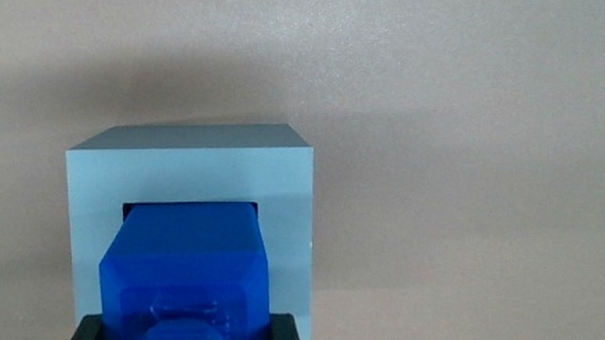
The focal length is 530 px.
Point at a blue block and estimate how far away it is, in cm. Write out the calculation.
Location: (188, 317)
Endpoints: (103, 309), (269, 304)
Size in pixels = √((269 - 103)² + (309 - 304)²) = 166 px
Real size ≈ 4.3 cm
Depth = focal length × real size / size in pixels = 530 × 4.3 / 166 = 13.7 cm
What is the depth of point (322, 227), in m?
0.280
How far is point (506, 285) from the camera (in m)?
0.285
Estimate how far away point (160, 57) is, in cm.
26.7
